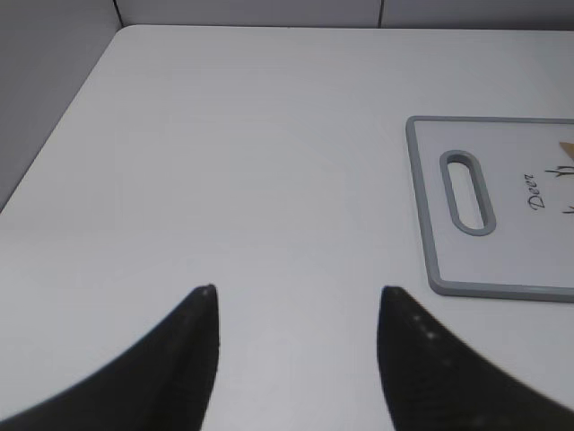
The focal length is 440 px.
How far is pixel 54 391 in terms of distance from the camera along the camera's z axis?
320 mm

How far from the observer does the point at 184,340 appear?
89 mm

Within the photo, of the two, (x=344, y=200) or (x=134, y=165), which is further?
(x=134, y=165)

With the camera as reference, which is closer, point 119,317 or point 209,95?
point 119,317

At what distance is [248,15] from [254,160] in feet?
0.922

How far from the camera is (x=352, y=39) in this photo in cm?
61.5

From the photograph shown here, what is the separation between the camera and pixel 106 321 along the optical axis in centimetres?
35.4

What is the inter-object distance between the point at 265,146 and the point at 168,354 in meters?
0.405

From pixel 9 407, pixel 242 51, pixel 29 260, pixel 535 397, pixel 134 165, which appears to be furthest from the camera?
pixel 242 51

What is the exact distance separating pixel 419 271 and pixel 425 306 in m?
0.032

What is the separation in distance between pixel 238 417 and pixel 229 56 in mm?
451

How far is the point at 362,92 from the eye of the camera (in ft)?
1.762

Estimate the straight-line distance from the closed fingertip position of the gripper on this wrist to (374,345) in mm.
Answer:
238

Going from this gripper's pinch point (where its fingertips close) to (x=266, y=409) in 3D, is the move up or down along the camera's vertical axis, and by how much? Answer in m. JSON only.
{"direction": "down", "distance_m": 0.110}

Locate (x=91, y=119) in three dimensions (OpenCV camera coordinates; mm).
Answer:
(-228, -93, 516)

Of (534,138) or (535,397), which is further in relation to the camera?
(534,138)

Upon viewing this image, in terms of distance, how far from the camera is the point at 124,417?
0.208ft

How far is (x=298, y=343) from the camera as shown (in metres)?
0.339

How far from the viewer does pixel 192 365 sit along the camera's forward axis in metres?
0.094

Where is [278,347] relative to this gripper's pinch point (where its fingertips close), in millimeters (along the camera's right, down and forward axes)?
(-9, 77, 217)

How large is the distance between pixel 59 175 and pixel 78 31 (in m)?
0.201

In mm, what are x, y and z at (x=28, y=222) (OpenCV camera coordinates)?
(-245, 21, 421)

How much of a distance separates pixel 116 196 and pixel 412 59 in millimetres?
403

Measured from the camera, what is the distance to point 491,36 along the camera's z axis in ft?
2.011

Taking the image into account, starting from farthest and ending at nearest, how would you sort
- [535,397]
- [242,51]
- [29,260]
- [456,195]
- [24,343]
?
[242,51] > [456,195] > [29,260] > [24,343] > [535,397]

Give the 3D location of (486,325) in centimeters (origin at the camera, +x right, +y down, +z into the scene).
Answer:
(15.5, 9.7, 34.5)

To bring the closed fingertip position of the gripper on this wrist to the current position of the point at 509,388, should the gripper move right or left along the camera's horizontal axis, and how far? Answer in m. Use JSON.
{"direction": "right", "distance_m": 0.033}
